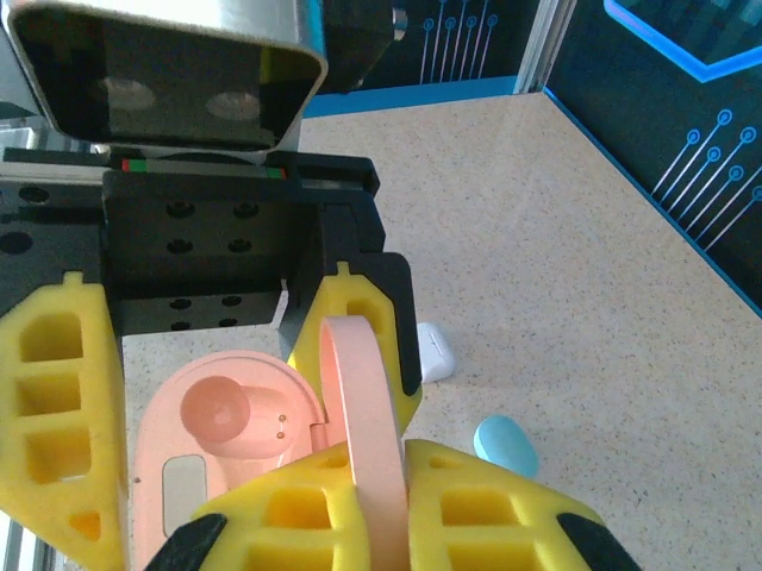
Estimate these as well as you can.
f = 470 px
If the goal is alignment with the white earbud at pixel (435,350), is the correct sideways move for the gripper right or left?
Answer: right
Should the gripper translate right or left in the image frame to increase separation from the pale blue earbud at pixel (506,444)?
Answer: left
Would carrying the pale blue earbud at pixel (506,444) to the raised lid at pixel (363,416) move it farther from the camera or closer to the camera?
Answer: closer
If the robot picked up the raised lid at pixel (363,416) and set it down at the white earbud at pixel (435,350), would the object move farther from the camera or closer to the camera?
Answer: farther
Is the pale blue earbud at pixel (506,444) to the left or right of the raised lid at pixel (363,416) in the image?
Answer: right
